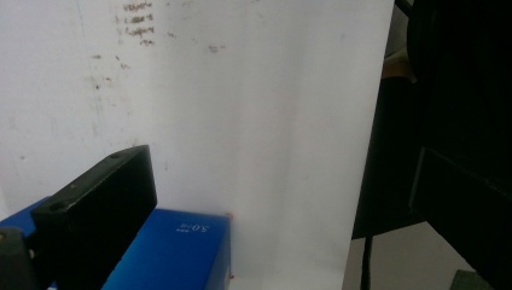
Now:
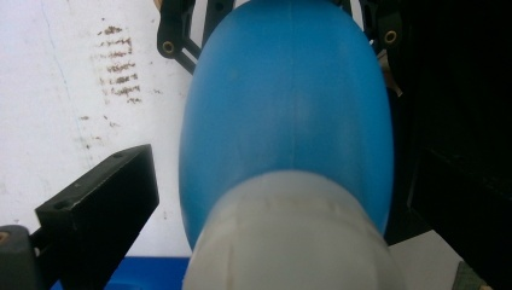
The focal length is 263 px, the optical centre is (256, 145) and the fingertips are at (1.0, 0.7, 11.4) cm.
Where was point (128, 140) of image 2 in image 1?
[137, 84]
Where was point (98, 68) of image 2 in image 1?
[115, 5]
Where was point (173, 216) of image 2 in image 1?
[173, 168]
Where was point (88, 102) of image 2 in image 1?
[102, 40]
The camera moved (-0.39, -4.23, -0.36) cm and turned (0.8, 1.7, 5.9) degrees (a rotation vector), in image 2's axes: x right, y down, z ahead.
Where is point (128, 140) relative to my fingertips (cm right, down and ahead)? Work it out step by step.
In image 1: (137, 84)
Lens distortion: small
Corrected for the turn = (137, 84) rotated by (-0.8, -1.7, -5.9) degrees = (122, 100)
Shift in y = 100 - 140 = -40 px
Pixels from centre = 100 - 145 = -45 px
Depth = (focal length * move down - pixels from centre * move ahead) / shift = (263 * (-4.23) - (-45) * (-0.36)) / (-40) = (-1112.49 - 16.2) / (-40) = -1128.69 / (-40) = 28.2 cm
Right of the camera = (x - centre x) * depth / focal length = (128 - 256) * 28.2 / 263 = -13.7 cm
Down from the camera = (y - centre y) * depth / focal length = (140 - 145) * 28.2 / 263 = -0.5 cm
Offset = (right, down, depth) - fingertips = (-13.7, -0.5, 28.2) - (1.0, 0.7, 11.4) = (-14.7, -1.2, 16.8) cm
Would closing now pinch that exact spot? no
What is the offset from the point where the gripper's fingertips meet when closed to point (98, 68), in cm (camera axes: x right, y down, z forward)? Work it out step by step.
In image 1: (115, 5)
Lens distortion: small
Corrected for the turn = (115, 5) rotated by (-0.8, -1.7, -5.9) degrees = (92, 23)
Shift in y = 23 - 68 = -45 px
Pixels from centre = 23 - 145 = -122 px
Depth = (focal length * move down - pixels from centre * move ahead) / shift = (263 * (-4.23) - (-122) * (-0.36)) / (-45) = (-1112.49 - 43.92) / (-45) = -1156.41 / (-45) = 25.7 cm
Right of the camera: about -15.6 cm
Down from the camera: about -7.6 cm
Offset = (right, down, depth) - fingertips = (-15.6, -7.6, 25.7) - (1.0, 0.7, 11.4) = (-16.6, -8.3, 14.3) cm
Would closing now pinch that exact spot? no
